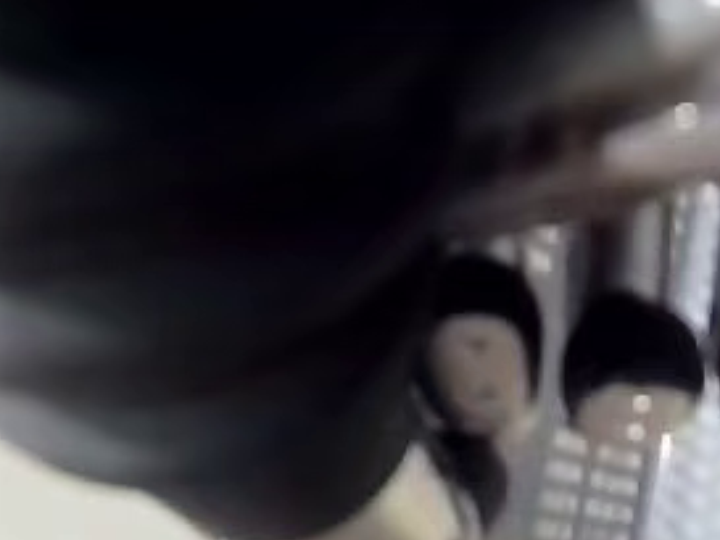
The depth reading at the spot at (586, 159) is 67 mm.
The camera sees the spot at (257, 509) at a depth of 75 mm.
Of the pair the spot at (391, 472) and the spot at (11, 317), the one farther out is the spot at (391, 472).
